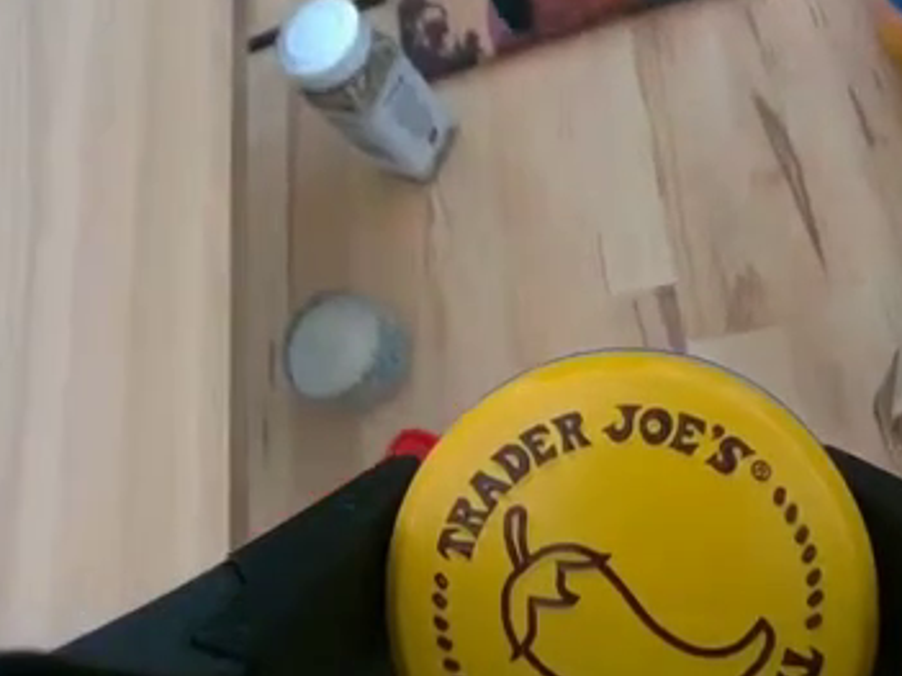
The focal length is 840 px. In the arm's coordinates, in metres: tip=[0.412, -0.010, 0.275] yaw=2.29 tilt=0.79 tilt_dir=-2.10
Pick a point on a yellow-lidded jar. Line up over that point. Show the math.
Yellow-lidded jar: at (633, 566)
Where the gripper would land: (623, 490)
Offset right in the picture ≈ 0.007 m
Offset up in the picture ≈ -0.014 m
Picture right, in the arm's axes = (cos(yaw), sin(yaw)) = (cos(2.29), sin(2.29)) = (-0.659, 0.752)
Picture up, in the arm's axes = (-sin(yaw), cos(yaw)) = (-0.752, -0.659)
Move = offset right * picture right + offset up * picture up = 0.007 * (-0.659, 0.752) + (-0.014) * (-0.752, -0.659) = (0.006, 0.014) m
New position = tip + move = (0.412, -0.010) + (0.006, 0.014) = (0.418, 0.004) m
Distance to move = sqrt(0.006^2 + 0.014^2) = 0.015 m
Lined up to begin with (within 0.02 m)? 0.015 < 0.02, so yes
